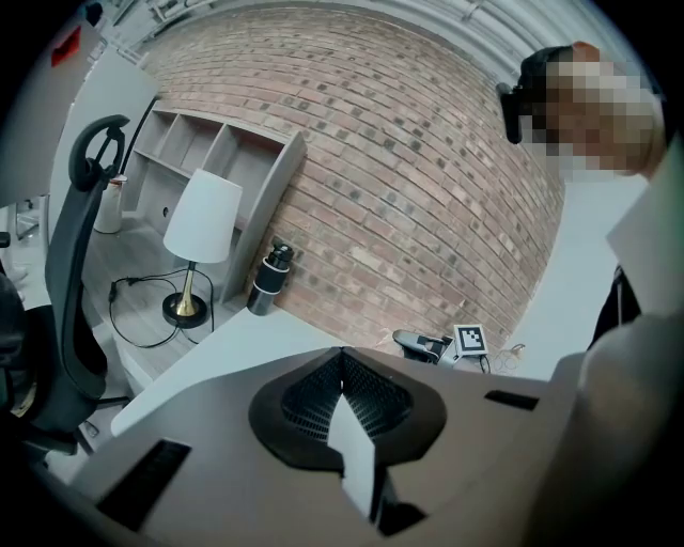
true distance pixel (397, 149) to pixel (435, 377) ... 26.7in
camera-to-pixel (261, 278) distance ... 18.6in
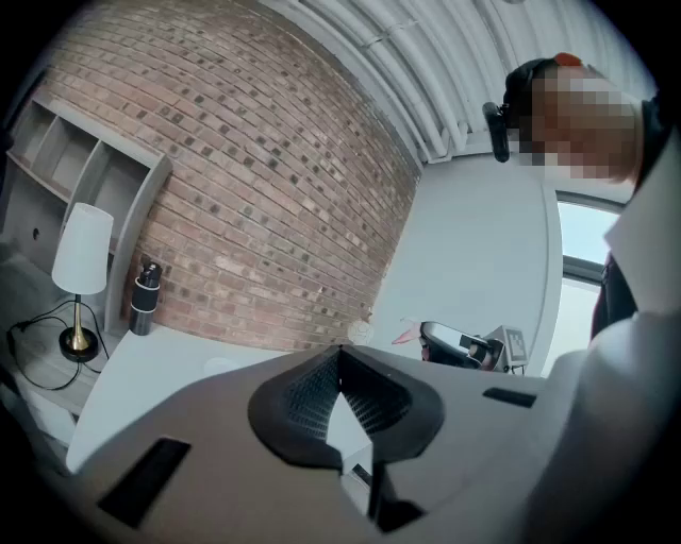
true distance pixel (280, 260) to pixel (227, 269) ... 9.2in
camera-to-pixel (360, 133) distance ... 33.4in
